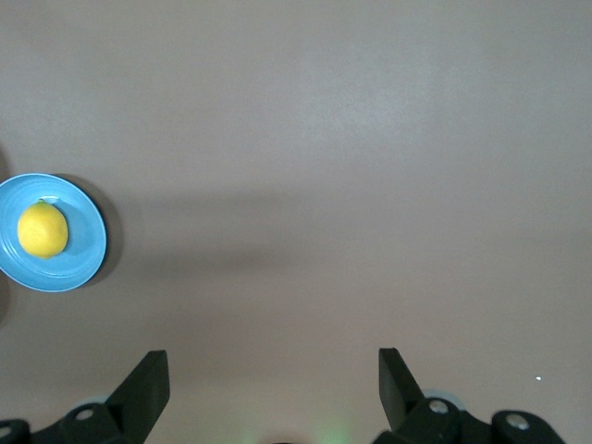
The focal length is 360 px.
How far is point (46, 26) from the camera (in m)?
0.532
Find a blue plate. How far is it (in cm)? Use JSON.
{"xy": [65, 272], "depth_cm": 59.7}
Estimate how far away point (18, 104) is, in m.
0.555
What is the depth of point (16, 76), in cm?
54.6
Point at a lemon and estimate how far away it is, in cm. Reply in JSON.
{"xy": [42, 222], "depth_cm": 53.5}
